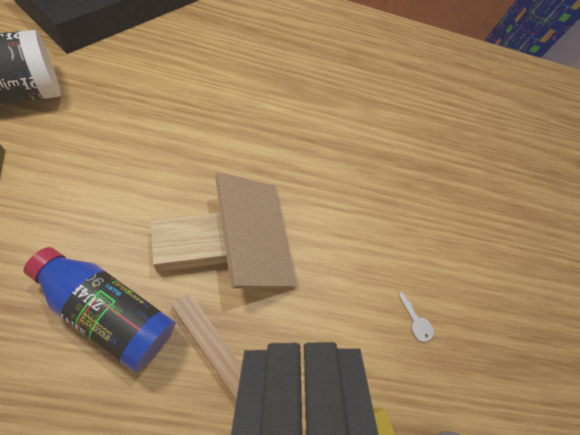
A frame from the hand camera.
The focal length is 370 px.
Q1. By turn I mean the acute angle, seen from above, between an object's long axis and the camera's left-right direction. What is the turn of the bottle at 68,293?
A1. 32 deg.

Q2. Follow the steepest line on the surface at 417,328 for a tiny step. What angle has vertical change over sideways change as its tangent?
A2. 1 deg.

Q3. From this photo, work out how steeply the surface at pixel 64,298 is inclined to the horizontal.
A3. 28 deg.

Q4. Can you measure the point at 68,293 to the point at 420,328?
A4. 33.7cm.

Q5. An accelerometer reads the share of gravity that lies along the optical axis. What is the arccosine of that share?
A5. 29 deg.

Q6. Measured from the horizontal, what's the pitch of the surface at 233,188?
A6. 30 deg.

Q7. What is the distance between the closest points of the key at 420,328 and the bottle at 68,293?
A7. 23.6cm.

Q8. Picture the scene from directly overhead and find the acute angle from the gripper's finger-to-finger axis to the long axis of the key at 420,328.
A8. 65 deg.

